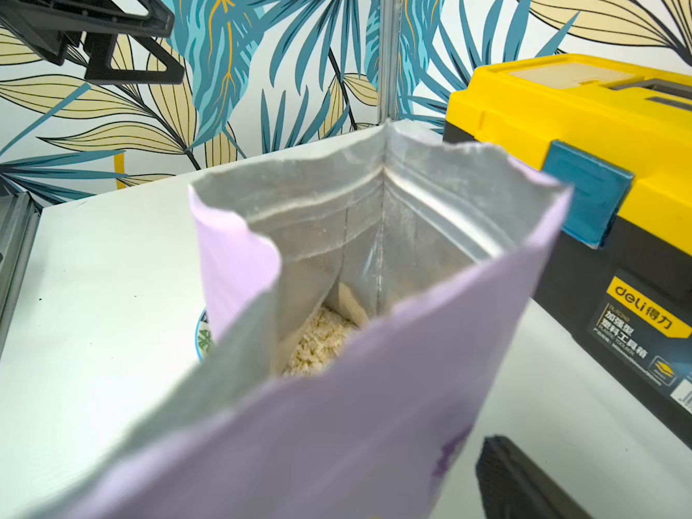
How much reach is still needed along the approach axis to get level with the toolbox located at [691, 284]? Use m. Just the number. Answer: 0.12
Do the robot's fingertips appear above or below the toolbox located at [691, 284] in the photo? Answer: Below.
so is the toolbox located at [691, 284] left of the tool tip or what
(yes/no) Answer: No.
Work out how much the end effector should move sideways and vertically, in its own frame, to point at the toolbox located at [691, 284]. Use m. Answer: right: 0.21 / down: 0.02
